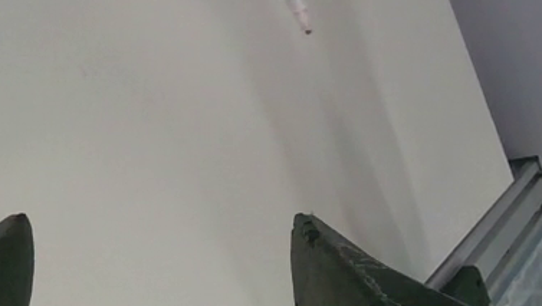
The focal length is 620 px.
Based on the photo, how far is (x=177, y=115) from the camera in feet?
1.12

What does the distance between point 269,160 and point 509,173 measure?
350 mm

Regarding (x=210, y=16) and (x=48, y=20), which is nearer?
(x=48, y=20)

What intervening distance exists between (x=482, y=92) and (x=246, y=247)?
1.432ft

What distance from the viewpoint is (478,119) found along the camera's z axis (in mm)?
625

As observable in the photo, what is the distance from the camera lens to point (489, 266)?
1.887 feet

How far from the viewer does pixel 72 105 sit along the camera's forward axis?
0.29 metres

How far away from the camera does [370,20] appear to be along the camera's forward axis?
20.24 inches

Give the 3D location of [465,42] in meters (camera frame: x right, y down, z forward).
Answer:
(0.201, -0.117, 0.696)

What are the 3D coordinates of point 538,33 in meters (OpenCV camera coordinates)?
(0.258, -0.117, 0.658)

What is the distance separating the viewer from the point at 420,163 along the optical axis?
528 mm

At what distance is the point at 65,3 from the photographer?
11.77 inches

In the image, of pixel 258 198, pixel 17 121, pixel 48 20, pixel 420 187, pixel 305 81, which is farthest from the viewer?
pixel 420 187

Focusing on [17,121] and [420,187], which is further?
[420,187]

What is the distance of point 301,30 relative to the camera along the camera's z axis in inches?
17.46

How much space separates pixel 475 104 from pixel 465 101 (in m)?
0.02

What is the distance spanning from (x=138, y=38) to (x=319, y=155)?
0.16 metres

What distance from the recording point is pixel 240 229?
0.36 metres

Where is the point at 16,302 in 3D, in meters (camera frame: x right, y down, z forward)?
(-0.054, 0.032, 0.124)

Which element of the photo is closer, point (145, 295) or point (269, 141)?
point (145, 295)

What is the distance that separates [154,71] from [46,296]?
13.6cm

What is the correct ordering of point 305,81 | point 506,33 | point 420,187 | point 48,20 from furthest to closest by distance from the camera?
point 506,33, point 420,187, point 305,81, point 48,20

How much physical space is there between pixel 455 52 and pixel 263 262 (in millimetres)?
342
